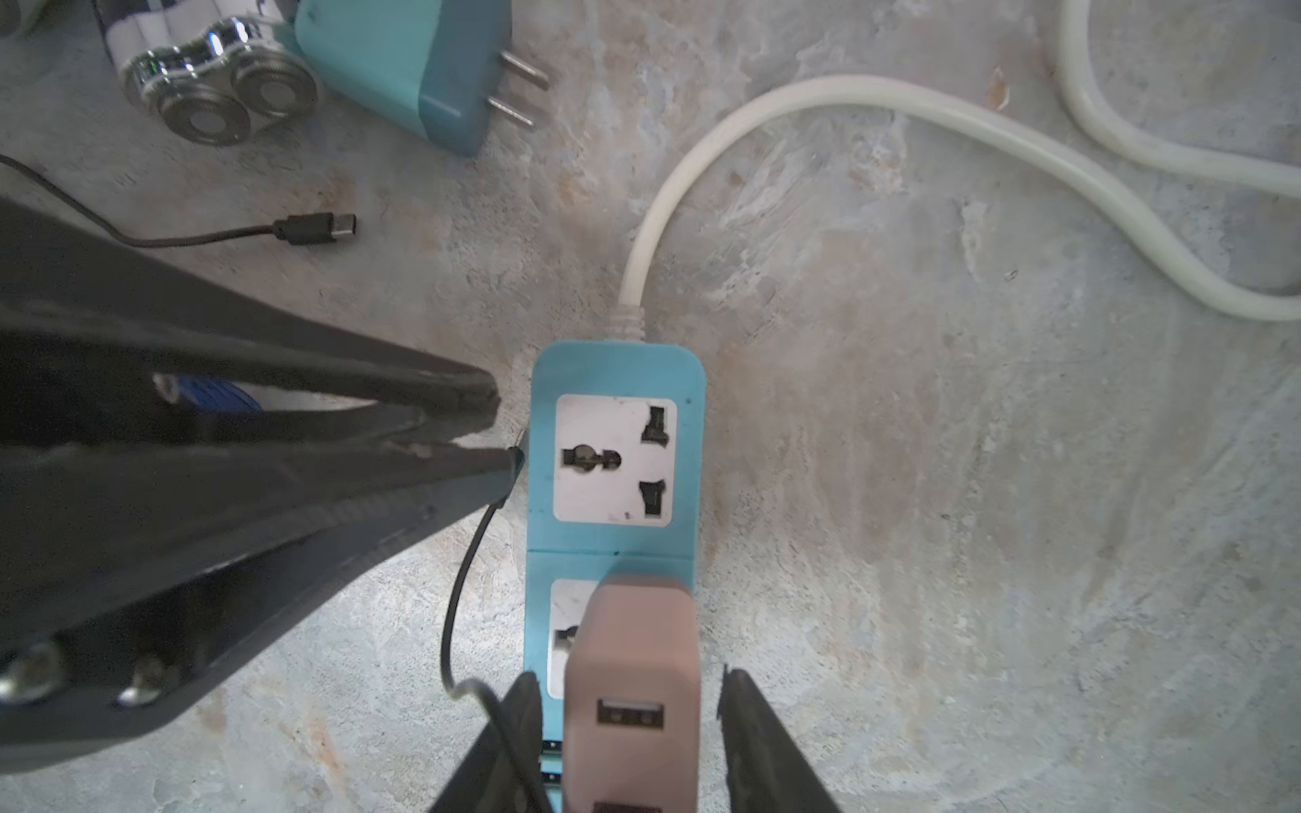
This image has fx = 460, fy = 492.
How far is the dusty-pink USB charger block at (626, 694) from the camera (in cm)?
8.5
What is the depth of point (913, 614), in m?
0.162
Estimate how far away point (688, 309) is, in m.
0.156
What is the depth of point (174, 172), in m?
0.156
